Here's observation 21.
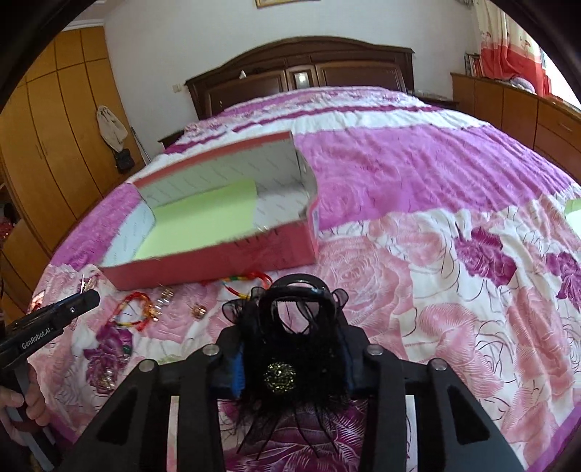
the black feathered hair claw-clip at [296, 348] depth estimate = 3.9 inches
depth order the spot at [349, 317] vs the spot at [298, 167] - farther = the spot at [298, 167]
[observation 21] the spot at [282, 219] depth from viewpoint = 10.3 inches
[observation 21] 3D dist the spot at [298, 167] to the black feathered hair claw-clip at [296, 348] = 10.1 inches
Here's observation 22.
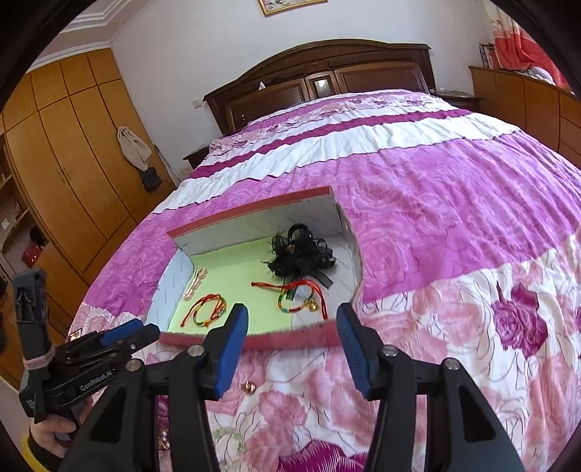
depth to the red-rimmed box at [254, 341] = 7.8 inches
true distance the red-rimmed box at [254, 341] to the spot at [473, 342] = 8.2 inches
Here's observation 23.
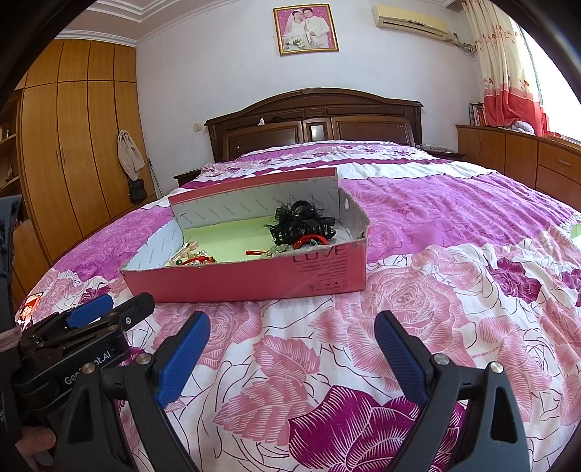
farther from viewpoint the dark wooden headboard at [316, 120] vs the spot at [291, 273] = the dark wooden headboard at [316, 120]
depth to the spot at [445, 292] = 6.3 inches
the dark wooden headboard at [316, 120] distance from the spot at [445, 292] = 76.2 inches
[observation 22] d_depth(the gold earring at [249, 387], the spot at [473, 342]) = 2.1 inches
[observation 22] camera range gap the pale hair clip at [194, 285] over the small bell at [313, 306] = 3.6 inches
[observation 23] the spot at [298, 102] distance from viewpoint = 65.4 inches
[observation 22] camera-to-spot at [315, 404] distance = 6.2 inches
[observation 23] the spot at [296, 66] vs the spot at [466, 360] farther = the spot at [296, 66]
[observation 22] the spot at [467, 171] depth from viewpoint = 12.1 inches
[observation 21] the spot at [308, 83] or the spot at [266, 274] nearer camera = the spot at [266, 274]
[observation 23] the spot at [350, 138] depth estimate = 66.4 inches
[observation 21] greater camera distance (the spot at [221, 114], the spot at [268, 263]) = the spot at [221, 114]
